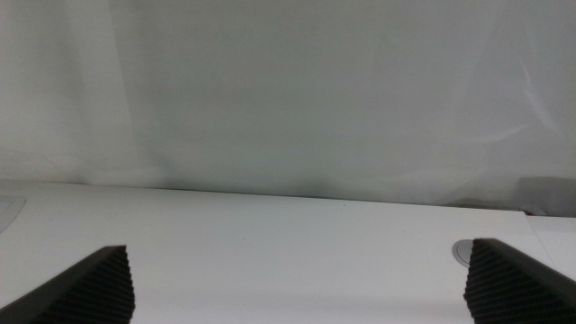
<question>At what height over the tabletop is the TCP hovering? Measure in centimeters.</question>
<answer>around 30.3 cm</answer>
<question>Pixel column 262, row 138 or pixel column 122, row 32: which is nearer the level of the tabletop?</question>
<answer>pixel column 262, row 138</answer>
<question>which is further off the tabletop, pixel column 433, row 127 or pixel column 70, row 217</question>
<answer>pixel column 433, row 127</answer>
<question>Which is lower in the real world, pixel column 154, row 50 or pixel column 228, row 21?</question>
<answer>pixel column 154, row 50</answer>
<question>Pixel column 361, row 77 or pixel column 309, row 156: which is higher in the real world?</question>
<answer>pixel column 361, row 77</answer>
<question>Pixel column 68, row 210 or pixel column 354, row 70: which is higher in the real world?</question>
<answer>pixel column 354, row 70</answer>
